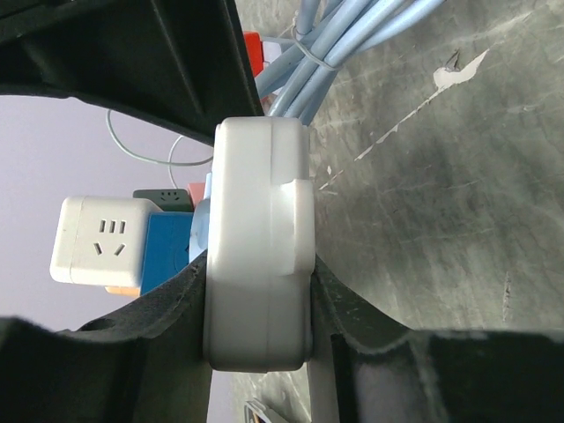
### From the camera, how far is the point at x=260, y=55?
It's roughly 350 mm from the lens.

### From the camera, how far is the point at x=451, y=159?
It's roughly 188 mm from the lens.

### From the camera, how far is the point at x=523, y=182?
It's roughly 154 mm from the lens.

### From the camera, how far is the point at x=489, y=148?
It's roughly 168 mm from the lens.

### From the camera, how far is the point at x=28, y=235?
It's roughly 609 mm from the lens.

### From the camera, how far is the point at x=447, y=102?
It's roughly 190 mm from the lens.

